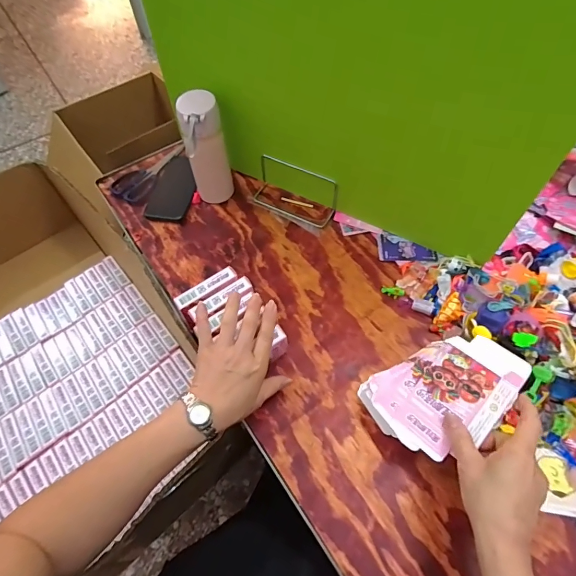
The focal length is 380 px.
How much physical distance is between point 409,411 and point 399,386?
30 millimetres

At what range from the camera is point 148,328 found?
2.329 feet

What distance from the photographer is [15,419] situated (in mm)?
638

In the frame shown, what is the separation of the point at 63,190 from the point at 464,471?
0.810m

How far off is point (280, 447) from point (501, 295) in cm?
36.5

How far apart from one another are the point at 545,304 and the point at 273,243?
406mm

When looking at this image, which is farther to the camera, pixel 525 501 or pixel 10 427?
pixel 10 427

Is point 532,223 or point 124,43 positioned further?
point 124,43

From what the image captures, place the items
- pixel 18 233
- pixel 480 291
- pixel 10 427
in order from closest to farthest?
1. pixel 480 291
2. pixel 10 427
3. pixel 18 233

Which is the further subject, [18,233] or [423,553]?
[18,233]

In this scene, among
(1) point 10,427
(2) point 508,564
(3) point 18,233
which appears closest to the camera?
(2) point 508,564

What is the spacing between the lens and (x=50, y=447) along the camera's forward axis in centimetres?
61.3

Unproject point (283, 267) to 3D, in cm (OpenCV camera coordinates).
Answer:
(-0.7, -3.7, 63.1)

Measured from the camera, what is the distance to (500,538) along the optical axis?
1.170 ft

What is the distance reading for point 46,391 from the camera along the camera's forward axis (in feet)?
2.175

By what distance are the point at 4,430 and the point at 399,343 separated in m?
0.640

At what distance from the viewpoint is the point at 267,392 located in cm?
47.7

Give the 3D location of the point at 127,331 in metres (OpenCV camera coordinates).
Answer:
(-0.300, 0.079, 0.713)

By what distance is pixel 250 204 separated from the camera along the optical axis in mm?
696

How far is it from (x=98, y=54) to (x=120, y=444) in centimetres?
235.2

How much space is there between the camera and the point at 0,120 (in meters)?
1.704

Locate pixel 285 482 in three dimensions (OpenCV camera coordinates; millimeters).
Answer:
(-3, 229, 478)

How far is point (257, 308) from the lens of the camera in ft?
1.626
